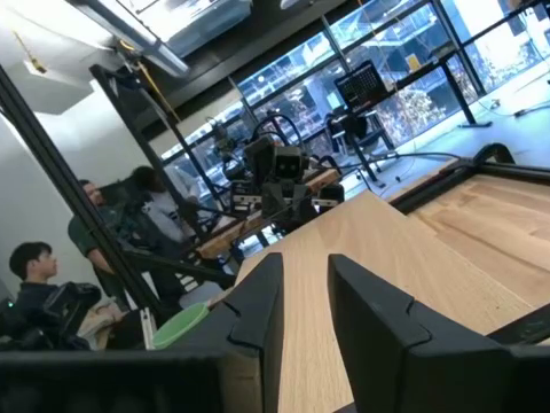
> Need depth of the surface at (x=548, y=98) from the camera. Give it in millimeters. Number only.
3820
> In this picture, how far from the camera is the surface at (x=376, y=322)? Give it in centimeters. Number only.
7
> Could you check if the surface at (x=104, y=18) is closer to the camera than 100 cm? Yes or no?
No
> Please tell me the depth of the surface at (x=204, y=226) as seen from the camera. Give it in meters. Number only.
2.18
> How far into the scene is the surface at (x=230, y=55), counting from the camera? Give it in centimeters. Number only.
413
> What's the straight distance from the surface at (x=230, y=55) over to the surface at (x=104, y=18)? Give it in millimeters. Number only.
1578
